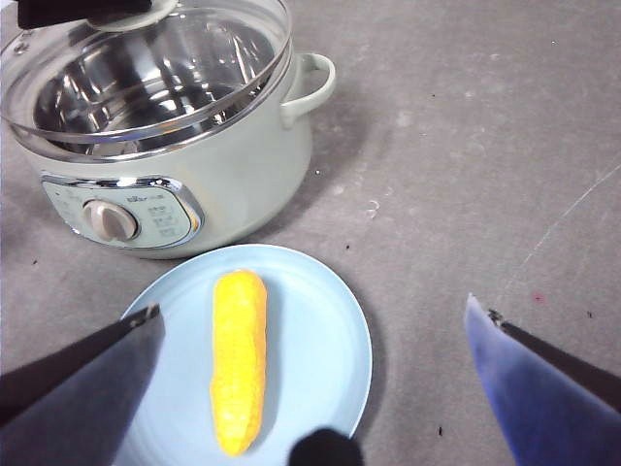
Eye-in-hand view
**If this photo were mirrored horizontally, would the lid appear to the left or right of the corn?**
right

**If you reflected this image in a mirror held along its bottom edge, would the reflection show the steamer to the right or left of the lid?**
right

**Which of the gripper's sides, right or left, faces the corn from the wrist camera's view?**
left

